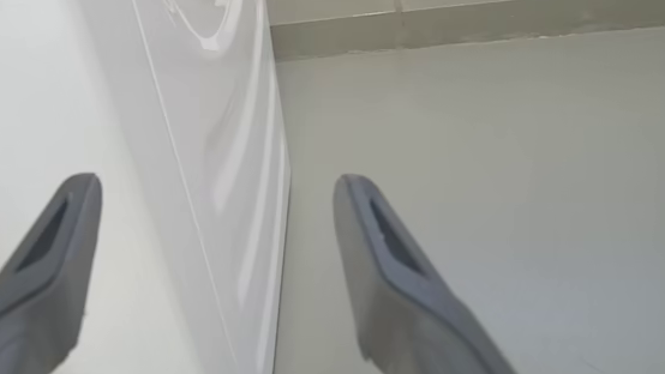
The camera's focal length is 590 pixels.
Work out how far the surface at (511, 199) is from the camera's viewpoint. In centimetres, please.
It's 70.1 centimetres away.
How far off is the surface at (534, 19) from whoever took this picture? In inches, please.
I'd estimate 35.5 inches.
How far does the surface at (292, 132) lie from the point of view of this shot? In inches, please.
31.9 inches.
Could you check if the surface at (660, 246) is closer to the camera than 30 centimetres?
No
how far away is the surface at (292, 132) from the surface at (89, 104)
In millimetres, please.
They're about 613 millimetres apart.
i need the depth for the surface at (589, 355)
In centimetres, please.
About 55.7 centimetres from the camera.
